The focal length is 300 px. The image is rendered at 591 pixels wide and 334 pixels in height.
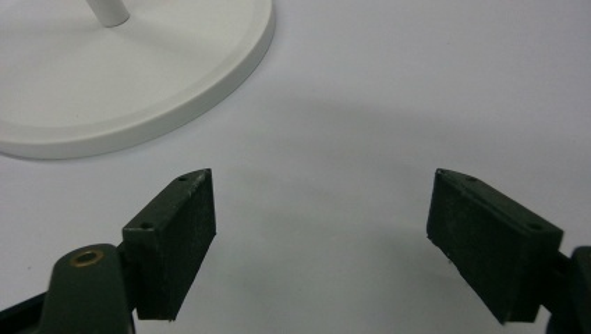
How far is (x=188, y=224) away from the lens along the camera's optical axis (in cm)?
7.4

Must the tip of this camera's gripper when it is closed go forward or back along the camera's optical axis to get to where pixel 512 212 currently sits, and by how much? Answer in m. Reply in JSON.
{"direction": "back", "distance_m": 0.044}

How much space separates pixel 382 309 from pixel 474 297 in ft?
0.103

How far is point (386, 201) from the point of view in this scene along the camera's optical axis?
12.1cm

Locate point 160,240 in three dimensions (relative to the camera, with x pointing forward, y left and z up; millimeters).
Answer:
(62, 27, -15)

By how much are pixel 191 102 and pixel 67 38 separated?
10.7 cm

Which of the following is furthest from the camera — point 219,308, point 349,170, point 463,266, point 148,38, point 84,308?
point 148,38

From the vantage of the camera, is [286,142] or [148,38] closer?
[286,142]

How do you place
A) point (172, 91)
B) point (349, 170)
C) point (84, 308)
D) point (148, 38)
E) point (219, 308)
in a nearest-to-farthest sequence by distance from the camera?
point (84, 308) < point (219, 308) < point (349, 170) < point (172, 91) < point (148, 38)

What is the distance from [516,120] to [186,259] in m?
0.152

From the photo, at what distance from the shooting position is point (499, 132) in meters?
0.137

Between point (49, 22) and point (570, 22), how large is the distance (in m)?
0.319

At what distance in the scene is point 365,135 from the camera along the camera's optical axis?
140mm

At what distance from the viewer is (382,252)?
0.362ft

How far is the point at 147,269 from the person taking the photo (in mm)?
62

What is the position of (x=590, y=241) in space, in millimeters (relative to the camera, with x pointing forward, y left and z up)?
(109, -106, -27)

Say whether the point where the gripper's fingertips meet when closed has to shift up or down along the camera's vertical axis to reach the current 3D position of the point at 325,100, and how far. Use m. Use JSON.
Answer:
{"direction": "up", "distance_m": 0.040}

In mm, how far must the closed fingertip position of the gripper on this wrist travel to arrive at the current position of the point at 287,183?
20

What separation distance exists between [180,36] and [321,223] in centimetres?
13.6

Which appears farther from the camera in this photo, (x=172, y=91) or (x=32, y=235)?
(x=172, y=91)

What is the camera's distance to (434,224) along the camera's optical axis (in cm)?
9.1

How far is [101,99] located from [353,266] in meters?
0.144

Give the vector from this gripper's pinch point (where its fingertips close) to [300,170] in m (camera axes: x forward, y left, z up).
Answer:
(0.019, 0.007, 0.005)

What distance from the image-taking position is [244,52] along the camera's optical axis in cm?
16.3

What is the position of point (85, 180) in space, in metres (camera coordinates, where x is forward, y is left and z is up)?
(0.134, 0.093, -0.006)

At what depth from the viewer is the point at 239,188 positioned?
5.03 inches

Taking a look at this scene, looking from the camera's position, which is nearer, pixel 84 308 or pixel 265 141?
pixel 84 308
